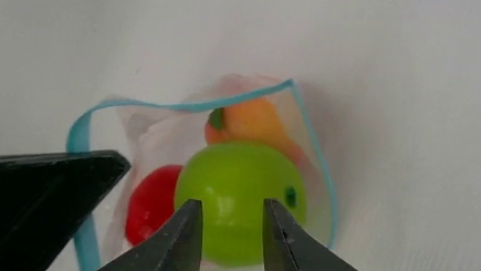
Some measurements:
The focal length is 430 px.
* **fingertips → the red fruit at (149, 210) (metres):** 0.194
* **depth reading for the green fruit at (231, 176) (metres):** 0.246
